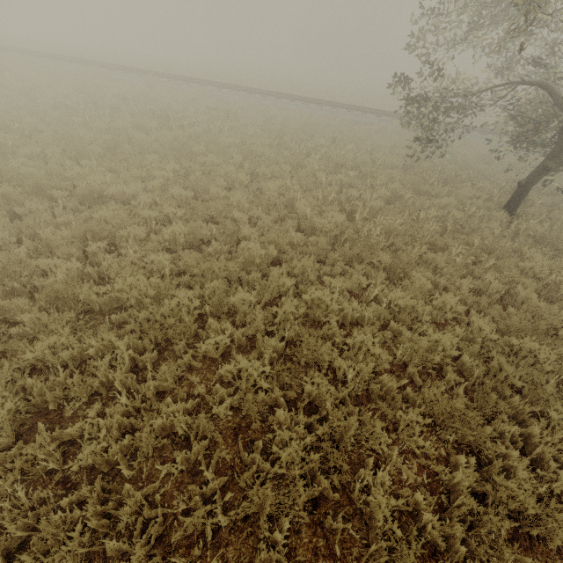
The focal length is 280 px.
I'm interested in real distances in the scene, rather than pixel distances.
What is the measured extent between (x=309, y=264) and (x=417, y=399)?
3.07 metres

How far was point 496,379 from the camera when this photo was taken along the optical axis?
459cm

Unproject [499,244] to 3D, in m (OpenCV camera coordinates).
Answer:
(6.28, -1.05, 8.12)

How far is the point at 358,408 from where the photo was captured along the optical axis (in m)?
4.00

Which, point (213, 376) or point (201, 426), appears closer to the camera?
point (201, 426)

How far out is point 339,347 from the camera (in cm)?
489

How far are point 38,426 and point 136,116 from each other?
13.7 metres

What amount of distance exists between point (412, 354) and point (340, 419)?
196cm

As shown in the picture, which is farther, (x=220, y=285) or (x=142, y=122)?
(x=142, y=122)

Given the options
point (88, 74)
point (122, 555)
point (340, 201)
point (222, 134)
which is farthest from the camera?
point (88, 74)

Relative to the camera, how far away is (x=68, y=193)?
7363mm

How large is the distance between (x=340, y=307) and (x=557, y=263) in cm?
703

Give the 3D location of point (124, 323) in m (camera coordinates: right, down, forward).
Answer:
(-2.73, 0.73, 4.89)

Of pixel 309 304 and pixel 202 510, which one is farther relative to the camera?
pixel 309 304

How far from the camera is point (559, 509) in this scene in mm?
3082

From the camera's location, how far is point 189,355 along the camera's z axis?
430 centimetres

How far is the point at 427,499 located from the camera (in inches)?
135

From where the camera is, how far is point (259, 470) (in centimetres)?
341

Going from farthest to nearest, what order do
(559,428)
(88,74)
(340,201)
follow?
(88,74) → (340,201) → (559,428)

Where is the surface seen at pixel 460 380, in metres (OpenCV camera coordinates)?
(2.94, 1.62, 4.62)

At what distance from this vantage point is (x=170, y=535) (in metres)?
2.94
